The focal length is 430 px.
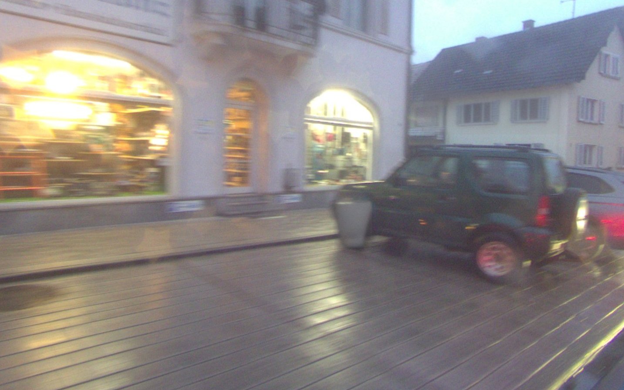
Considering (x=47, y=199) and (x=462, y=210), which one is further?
(x=47, y=199)

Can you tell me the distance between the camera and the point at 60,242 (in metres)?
5.93

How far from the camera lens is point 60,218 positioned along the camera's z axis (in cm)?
681

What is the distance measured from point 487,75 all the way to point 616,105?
7.12m

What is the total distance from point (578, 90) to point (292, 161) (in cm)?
1954

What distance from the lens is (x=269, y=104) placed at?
9910 millimetres

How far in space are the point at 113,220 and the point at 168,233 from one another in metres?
1.37

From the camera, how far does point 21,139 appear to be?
23.5 feet

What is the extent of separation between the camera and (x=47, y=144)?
24.3ft

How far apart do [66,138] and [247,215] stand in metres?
3.69

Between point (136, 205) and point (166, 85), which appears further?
point (166, 85)

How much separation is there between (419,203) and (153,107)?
5745 millimetres

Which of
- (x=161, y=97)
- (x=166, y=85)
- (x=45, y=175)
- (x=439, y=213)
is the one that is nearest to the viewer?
(x=439, y=213)

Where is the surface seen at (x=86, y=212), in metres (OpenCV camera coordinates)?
(-3.77, 0.28, 7.10)

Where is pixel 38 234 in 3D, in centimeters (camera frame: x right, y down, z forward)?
(-412, 58, 640)

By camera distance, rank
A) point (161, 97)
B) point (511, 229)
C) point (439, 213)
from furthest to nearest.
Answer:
1. point (161, 97)
2. point (439, 213)
3. point (511, 229)

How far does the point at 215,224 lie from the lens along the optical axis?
846 cm

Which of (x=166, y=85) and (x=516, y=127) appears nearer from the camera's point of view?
(x=166, y=85)

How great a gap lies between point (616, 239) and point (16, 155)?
9.95 metres

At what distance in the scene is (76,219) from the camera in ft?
22.9

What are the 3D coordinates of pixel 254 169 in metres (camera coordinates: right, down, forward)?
(-1.39, -0.60, 10.34)

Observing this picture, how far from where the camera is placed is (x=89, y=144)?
25.7 ft

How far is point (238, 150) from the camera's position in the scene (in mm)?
11279
